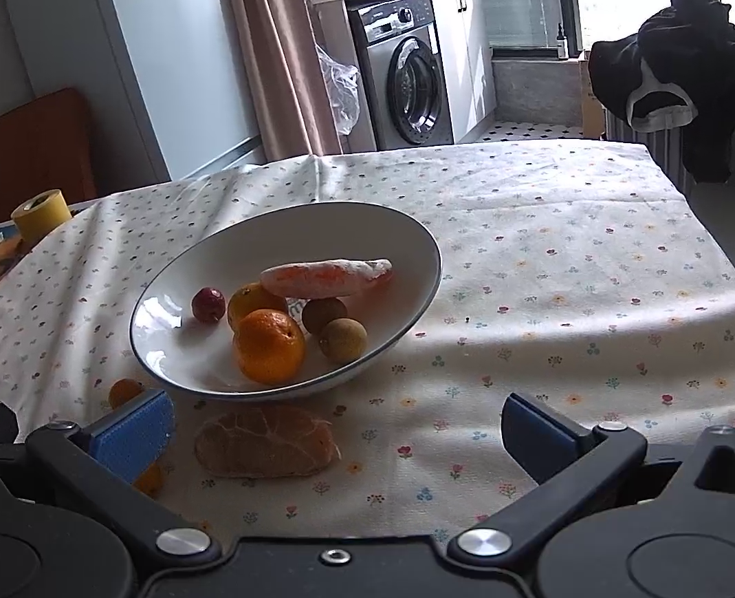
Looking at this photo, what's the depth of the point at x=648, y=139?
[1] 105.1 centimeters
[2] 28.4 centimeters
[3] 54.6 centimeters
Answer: [1]
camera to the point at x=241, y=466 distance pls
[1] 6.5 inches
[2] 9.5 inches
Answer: [2]
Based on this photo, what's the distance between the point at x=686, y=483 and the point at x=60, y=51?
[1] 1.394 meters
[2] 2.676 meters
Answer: [1]
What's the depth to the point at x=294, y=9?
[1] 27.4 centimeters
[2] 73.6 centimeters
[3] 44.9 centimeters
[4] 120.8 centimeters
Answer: [4]
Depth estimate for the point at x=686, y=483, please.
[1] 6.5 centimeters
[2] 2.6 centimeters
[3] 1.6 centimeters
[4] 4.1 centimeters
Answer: [1]
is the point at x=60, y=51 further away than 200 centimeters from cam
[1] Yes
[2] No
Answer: [2]
